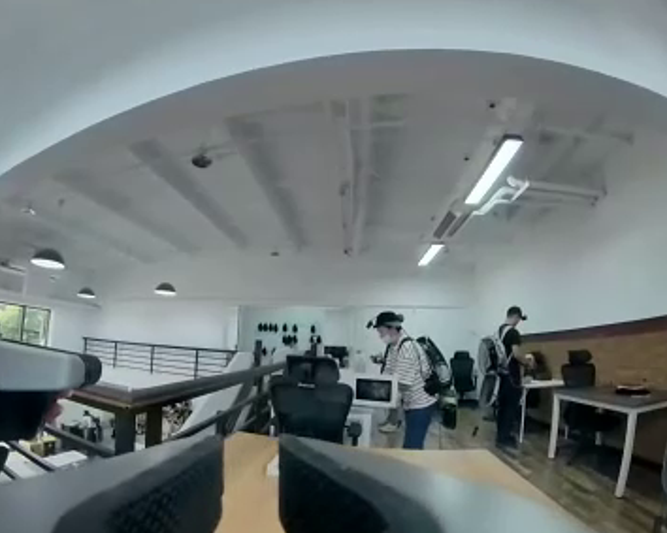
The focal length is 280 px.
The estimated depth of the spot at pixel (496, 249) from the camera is 539 centimeters.
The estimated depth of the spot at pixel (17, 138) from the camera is 106 centimeters.
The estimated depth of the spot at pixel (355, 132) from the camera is 306 centimeters.
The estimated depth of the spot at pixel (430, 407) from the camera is 228 centimeters.
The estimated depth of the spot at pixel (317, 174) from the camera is 396 centimeters.
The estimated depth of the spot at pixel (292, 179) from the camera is 411 centimeters.
